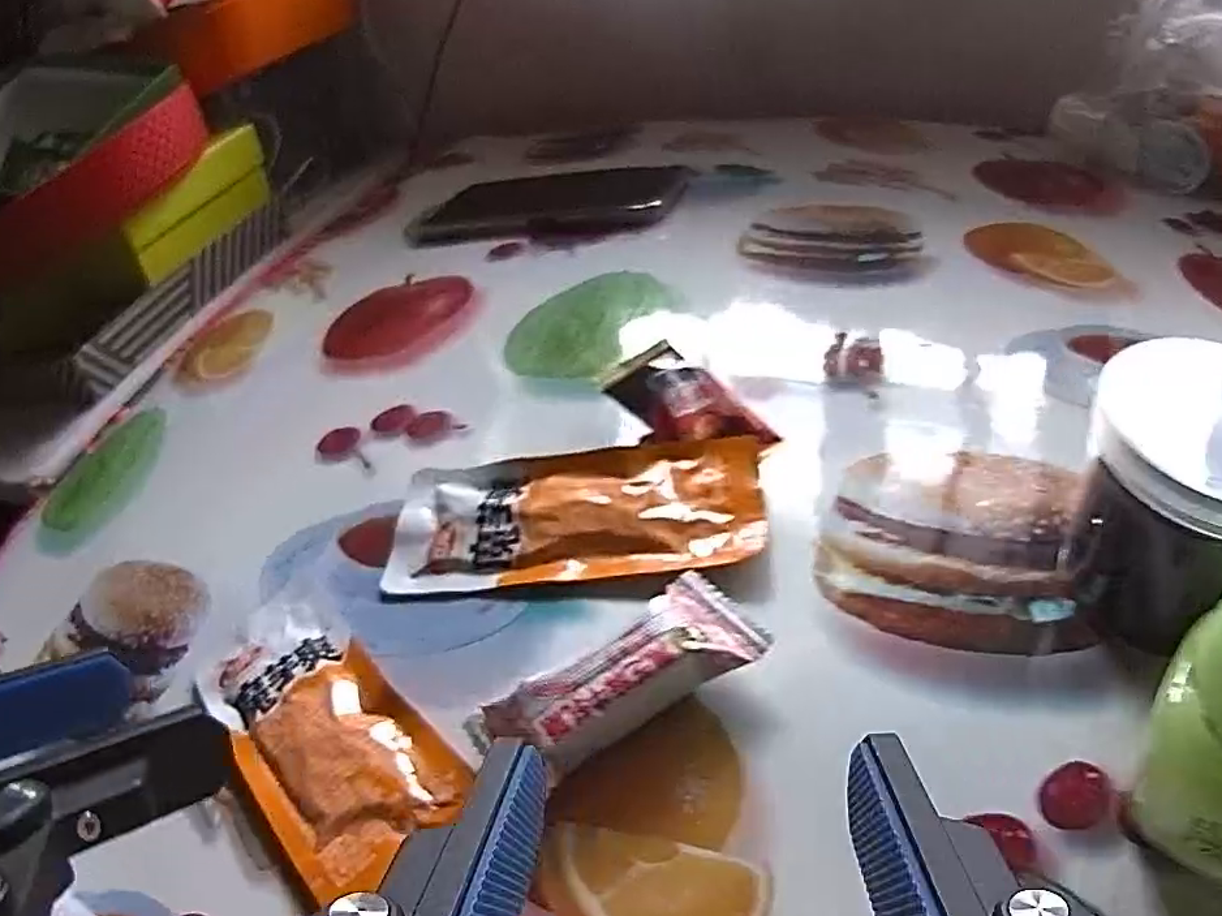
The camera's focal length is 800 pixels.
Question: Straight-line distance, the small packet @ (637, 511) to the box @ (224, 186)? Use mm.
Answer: 465

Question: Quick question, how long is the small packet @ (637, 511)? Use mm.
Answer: 120

